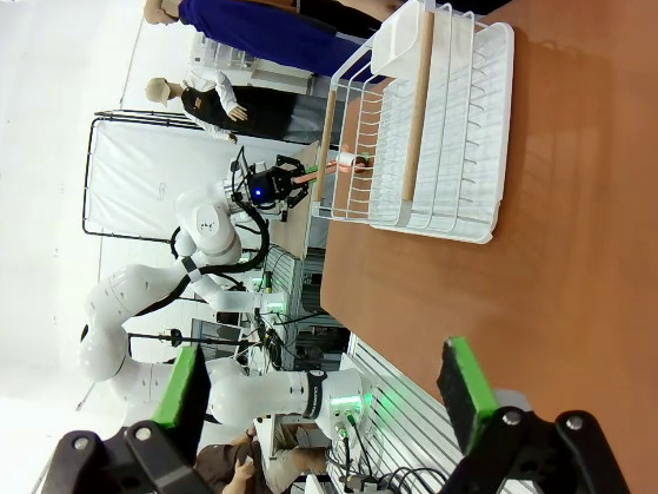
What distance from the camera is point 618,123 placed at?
34.5cm

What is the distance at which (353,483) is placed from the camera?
95.8cm

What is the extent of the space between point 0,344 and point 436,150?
4372 mm

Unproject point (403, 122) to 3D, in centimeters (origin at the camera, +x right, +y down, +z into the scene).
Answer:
(15.0, -25.3, 83.1)

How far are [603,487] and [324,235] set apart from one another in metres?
2.09

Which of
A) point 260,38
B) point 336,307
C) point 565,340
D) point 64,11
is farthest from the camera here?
point 64,11

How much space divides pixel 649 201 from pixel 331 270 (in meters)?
0.92

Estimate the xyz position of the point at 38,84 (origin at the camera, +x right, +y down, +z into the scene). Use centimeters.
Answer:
(-263.5, -147.4, 303.2)

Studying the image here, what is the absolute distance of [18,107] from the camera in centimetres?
300.4

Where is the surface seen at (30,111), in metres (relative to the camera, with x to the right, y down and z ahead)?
(-2.703, -1.225, 3.049)

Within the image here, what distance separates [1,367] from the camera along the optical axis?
10.633 ft

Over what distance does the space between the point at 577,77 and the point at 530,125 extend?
0.09m

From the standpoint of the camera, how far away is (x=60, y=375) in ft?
11.29

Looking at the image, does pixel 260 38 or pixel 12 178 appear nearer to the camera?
pixel 260 38

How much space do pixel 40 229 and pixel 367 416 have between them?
355.2 centimetres

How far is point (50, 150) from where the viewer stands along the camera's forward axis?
10.390 feet

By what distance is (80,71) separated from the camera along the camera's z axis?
10.288 feet

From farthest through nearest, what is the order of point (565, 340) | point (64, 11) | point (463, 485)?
point (64, 11)
point (565, 340)
point (463, 485)

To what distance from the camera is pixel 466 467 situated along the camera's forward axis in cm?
8.3

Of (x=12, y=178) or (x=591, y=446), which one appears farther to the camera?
(x=12, y=178)

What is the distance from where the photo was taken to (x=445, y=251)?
64.9 centimetres

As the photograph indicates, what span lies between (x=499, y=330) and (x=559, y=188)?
0.19 meters

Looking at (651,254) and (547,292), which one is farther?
(547,292)
